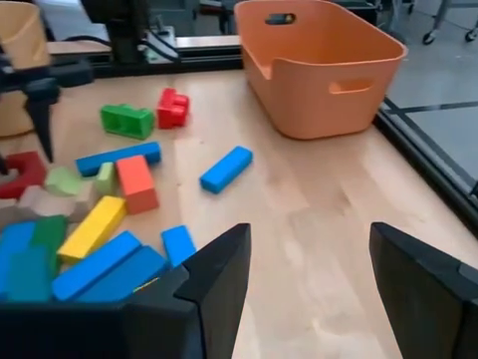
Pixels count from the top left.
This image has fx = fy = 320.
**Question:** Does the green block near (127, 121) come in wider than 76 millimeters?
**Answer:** nope

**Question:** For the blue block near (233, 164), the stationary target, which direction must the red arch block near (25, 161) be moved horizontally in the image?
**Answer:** right

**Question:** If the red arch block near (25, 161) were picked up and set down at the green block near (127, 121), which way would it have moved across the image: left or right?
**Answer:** right

